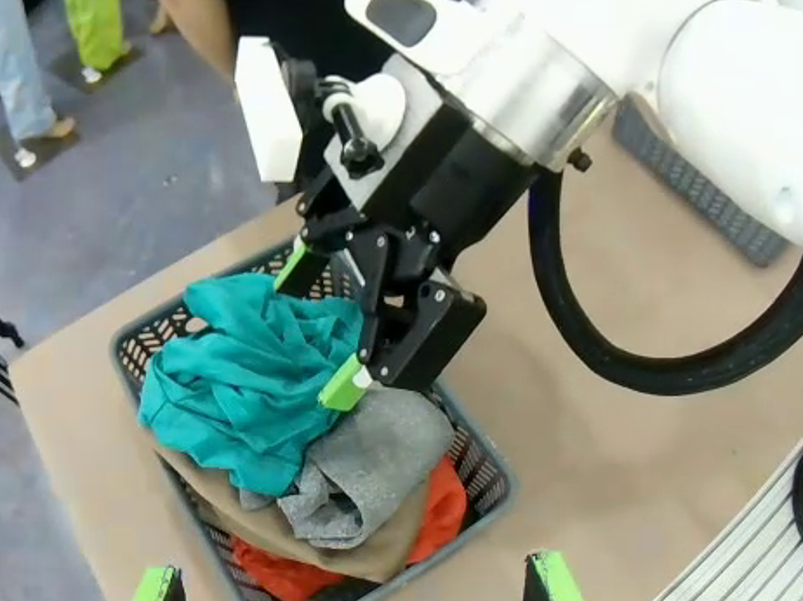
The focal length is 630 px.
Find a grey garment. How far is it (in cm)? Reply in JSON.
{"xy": [383, 452], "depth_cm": 43.1}
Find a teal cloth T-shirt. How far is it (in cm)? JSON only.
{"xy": [232, 391], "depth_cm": 39.8}
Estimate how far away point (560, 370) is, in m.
0.605
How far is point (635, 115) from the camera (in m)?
0.684
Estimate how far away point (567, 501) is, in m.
0.543
